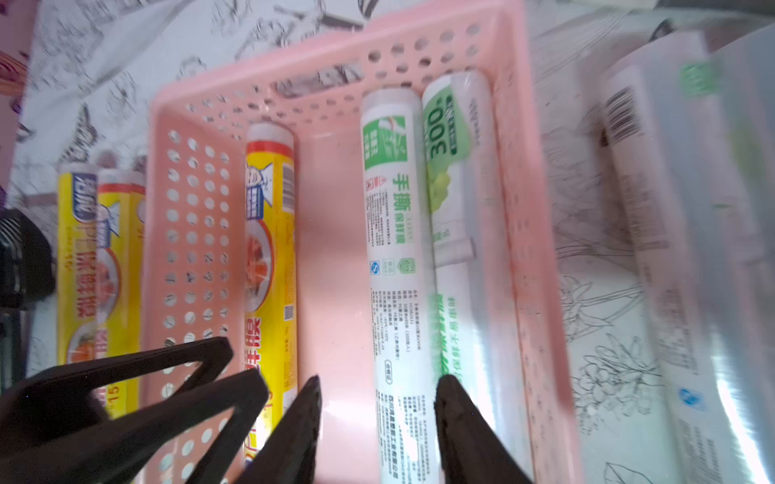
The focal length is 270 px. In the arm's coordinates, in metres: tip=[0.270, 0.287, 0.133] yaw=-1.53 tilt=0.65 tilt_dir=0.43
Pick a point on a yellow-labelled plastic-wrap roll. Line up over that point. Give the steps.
Yellow-labelled plastic-wrap roll: pixel (270, 184)
Going straight down, the gripper lands at: (417, 341)
Error right in the picture: about -0.119 m
Error up in the picture: about 0.107 m
Picture right, in the arm's axes = (cos(yaw), sin(yaw)) = (cos(-1.53), sin(-1.53)) = (0.041, -0.999)
Picture up, in the arm's axes = (-sin(yaw), cos(yaw)) = (0.999, 0.041)
Move = error right * picture right + error up * picture up = -0.119 * (0.041, -0.999) + 0.107 * (0.999, 0.041) = (0.102, 0.123) m
New position = tip + move = (0.270, 0.287) + (0.102, 0.123) = (0.372, 0.410) m
Length of the move = sqrt(0.102^2 + 0.123^2) = 0.160 m
Lined up before the move (within 0.02 m)? 0.160 >= 0.02, so no
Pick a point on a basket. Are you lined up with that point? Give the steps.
Basket: pixel (442, 36)
Going straight down, the gripper lands at: (417, 341)
Error right in the picture: about 0.022 m
Error up in the picture: about 0.169 m
Picture right, in the arm's axes = (cos(yaw), sin(yaw)) = (cos(-1.53), sin(-1.53)) = (0.041, -0.999)
Picture up, in the arm's axes = (-sin(yaw), cos(yaw)) = (0.999, 0.041)
Move = error right * picture right + error up * picture up = 0.022 * (0.041, -0.999) + 0.169 * (0.999, 0.041) = (0.170, -0.015) m
New position = tip + move = (0.270, 0.287) + (0.170, -0.015) = (0.440, 0.272) m
Length of the move = sqrt(0.170^2 + (-0.015)^2) = 0.171 m
Lined up (within 0.02 m)? 0.171 >= 0.02, so no
